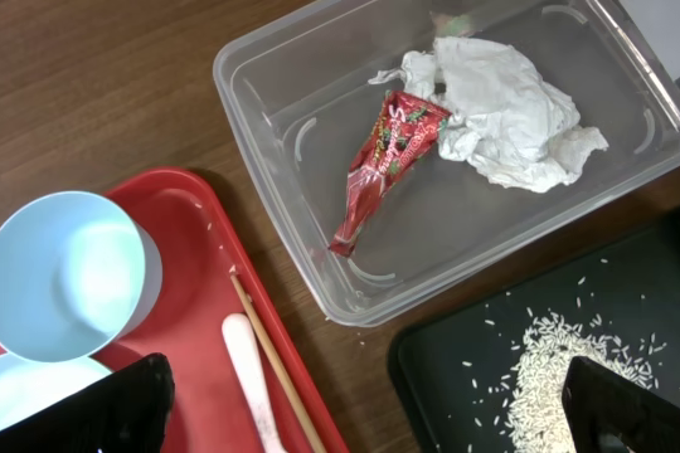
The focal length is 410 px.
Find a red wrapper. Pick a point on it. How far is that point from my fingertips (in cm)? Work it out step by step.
Where the fingertips would meet: at (366, 375), depth ~ 9.5 cm
Red wrapper: at (412, 120), depth ~ 31.3 cm
Forward = object depth - fingertip depth = 31.3 - 9.5 = 21.8 cm
Right of the fingertips ~ 3.4 cm
Down from the fingertips ~ -11.6 cm
Straight-line distance = sqrt(forward**2 + right**2 + down**2) = sqrt(21.8**2 + 3.4**2 + (-11.6)**2) = 24.9 cm
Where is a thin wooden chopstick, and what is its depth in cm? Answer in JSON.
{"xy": [283, 376], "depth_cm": 30.0}
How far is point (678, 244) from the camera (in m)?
0.31
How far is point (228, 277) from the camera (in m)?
0.32
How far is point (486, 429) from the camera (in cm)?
29.4
